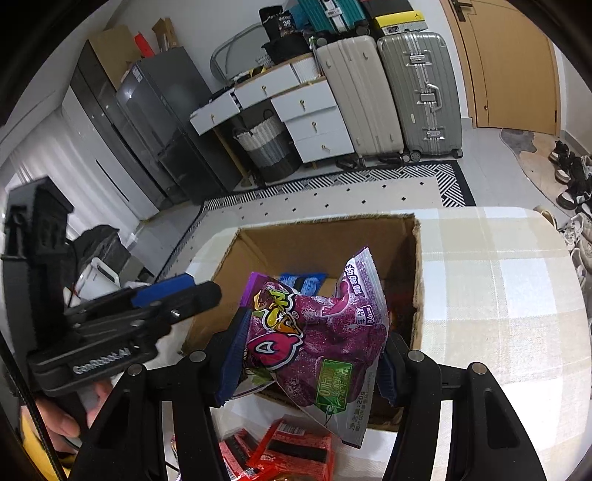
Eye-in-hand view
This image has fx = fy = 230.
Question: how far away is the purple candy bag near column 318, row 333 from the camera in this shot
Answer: 10.5 centimetres, roughly.

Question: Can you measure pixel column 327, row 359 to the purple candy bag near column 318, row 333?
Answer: 1.4 centimetres or so.

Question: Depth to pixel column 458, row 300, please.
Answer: That's 21.9 centimetres.

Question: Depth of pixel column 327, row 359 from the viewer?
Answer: Depth: 9.6 centimetres.

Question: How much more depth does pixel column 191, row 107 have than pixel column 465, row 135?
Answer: Around 20.6 centimetres deeper.

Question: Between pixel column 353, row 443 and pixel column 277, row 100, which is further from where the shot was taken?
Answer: Pixel column 277, row 100 is more distant.

